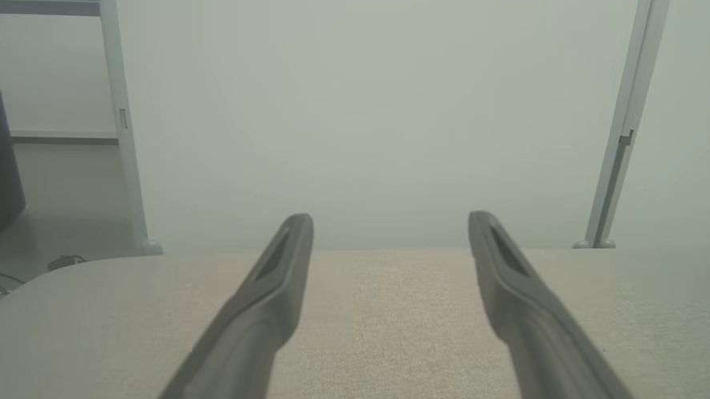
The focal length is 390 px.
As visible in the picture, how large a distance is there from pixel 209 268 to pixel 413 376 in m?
0.283

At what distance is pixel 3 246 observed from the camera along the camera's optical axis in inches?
56.16

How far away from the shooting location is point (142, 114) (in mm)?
759

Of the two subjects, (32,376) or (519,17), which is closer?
(32,376)

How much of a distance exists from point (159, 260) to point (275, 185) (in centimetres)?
32.4

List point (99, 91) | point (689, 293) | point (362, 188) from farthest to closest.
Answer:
point (99, 91) → point (362, 188) → point (689, 293)

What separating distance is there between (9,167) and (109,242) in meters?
0.489

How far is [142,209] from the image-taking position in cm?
82.4

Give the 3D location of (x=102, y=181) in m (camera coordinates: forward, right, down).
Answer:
(2.058, -1.242, -0.092)

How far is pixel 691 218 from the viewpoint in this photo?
873 mm

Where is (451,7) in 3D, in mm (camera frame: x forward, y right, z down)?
(701, 177, -353)

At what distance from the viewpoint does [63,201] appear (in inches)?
69.95

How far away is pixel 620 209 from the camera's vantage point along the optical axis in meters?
0.858

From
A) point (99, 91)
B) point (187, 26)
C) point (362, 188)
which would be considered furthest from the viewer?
point (99, 91)

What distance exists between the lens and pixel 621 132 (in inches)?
31.24

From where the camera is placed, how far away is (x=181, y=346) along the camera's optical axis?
13.73 inches

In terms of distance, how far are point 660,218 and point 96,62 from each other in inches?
115.37

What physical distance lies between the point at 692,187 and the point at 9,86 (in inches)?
135.03

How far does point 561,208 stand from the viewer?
0.850m

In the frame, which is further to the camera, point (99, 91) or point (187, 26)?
point (99, 91)

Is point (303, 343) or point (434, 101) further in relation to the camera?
point (434, 101)

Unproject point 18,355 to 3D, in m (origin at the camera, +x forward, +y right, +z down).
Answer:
(0.350, -0.283, 0.131)

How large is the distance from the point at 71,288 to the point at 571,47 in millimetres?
879
